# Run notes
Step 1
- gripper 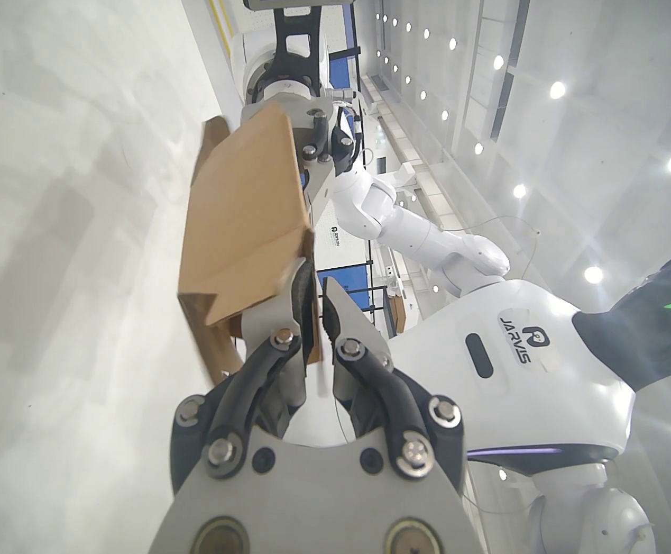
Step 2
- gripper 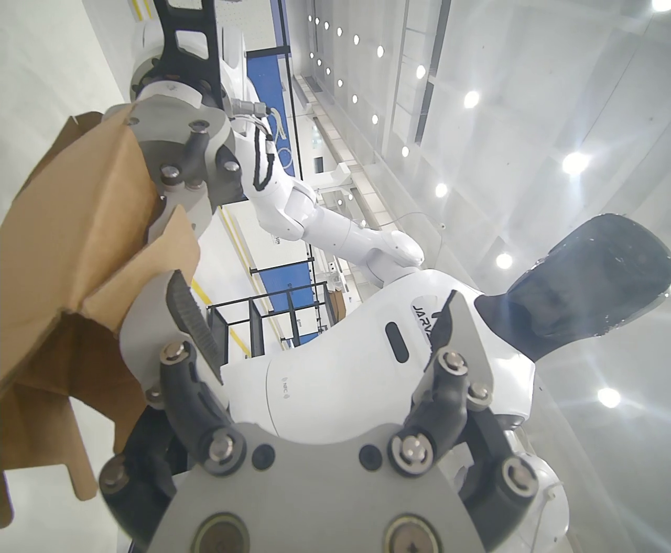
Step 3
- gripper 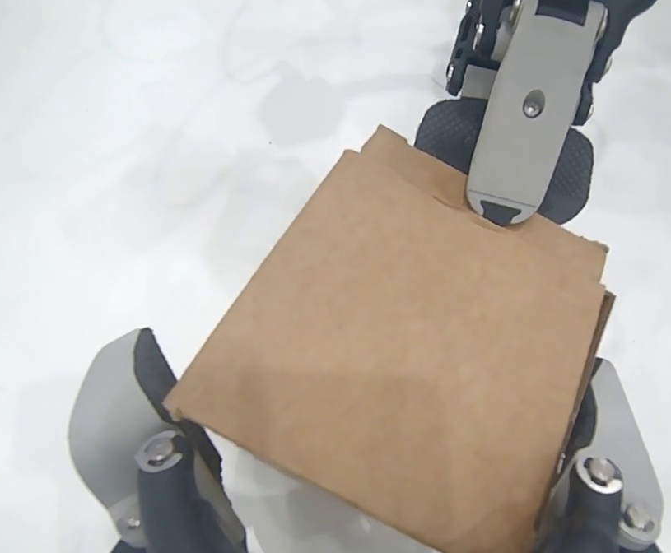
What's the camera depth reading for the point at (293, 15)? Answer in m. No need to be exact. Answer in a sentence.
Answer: Measured from the camera, the point at (293, 15) is 0.28 metres away.
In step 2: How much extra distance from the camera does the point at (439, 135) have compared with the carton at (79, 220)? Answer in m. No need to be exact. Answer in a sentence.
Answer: With the carton at (79, 220) set to zero depth, the point at (439, 135) sits at 4.10 metres.
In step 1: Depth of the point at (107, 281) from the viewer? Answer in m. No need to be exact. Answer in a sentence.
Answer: The camera sees the point at (107, 281) at a depth of 0.21 metres.
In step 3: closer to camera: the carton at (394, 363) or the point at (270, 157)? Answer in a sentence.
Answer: The carton at (394, 363) and the point at (270, 157) differ in depth, and the closer of them is the carton at (394, 363).
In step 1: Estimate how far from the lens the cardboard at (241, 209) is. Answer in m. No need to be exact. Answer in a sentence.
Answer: The scene depth at the cardboard at (241, 209) is 0.12 metres.
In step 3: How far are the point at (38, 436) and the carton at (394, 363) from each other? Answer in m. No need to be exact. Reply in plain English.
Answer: Straight-line distance, the point at (38, 436) to the carton at (394, 363): 0.14 metres.
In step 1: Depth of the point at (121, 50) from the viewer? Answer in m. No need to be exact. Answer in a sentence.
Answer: As far as I can tell, the point at (121, 50) is 0.25 metres from the camera.
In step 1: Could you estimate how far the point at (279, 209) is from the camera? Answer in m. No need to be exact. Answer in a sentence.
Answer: The picture puts the point at (279, 209) at a depth of 0.11 metres.
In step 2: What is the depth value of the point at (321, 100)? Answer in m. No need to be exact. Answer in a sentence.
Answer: The z-distance from the camera to the point at (321, 100) is 6.47 metres.
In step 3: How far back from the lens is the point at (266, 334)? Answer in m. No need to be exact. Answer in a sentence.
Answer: From where the picture was taken, the point at (266, 334) is about 0.09 metres away.
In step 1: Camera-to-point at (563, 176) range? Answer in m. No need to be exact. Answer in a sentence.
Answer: The point at (563, 176) has a depth from the camera of 3.42 metres.
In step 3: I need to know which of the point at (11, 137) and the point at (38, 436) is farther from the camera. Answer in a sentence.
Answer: Measured from the camera, the farther of the point at (11, 137) and the point at (38, 436) is the point at (11, 137).
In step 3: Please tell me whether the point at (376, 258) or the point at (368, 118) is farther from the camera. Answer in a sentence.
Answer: Of the point at (376, 258) and the point at (368, 118), the one farther from the camera is the point at (368, 118).
